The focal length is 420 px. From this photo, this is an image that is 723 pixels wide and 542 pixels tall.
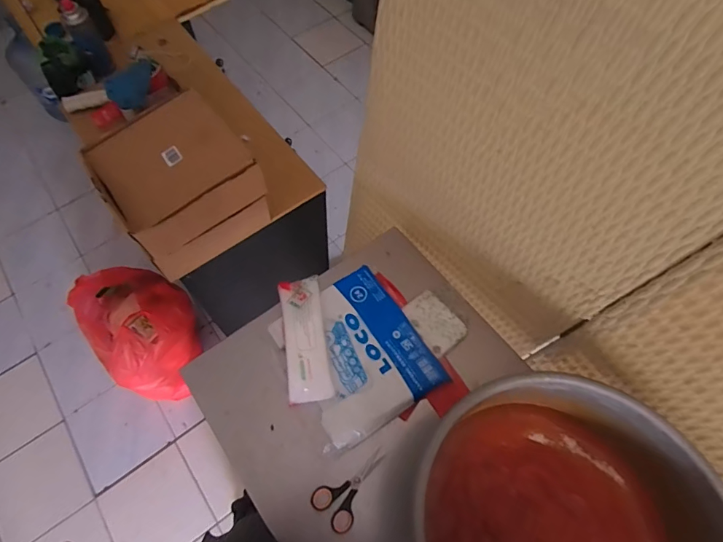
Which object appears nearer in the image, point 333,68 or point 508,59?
point 508,59

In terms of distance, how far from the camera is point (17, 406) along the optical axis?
4.458 ft

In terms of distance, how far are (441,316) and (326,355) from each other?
222mm

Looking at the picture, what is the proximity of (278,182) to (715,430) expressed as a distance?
980 millimetres

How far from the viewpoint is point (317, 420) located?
677mm

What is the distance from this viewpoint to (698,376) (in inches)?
21.71

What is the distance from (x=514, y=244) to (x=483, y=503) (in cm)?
37.8

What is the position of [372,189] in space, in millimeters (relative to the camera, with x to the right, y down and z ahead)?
(19, -179, 916)

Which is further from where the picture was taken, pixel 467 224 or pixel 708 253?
pixel 467 224

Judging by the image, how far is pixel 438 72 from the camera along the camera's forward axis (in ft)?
1.966

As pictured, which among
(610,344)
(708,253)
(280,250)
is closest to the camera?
(708,253)

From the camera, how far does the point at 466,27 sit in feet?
1.728

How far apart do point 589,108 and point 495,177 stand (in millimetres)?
166

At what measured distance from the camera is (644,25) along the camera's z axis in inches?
15.76

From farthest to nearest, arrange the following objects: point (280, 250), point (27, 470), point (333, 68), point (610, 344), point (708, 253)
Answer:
point (333, 68), point (27, 470), point (280, 250), point (610, 344), point (708, 253)

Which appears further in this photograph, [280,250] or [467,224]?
[280,250]

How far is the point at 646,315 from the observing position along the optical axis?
1.873ft

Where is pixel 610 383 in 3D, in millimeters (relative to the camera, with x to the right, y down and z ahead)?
(369, 169, 671)

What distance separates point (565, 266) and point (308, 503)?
517 mm

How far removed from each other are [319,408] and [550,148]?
50.1 cm

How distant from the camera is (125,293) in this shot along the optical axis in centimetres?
134.7

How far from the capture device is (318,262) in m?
1.203

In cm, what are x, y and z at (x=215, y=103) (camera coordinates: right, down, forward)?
(-39.5, -45.0, 108.4)
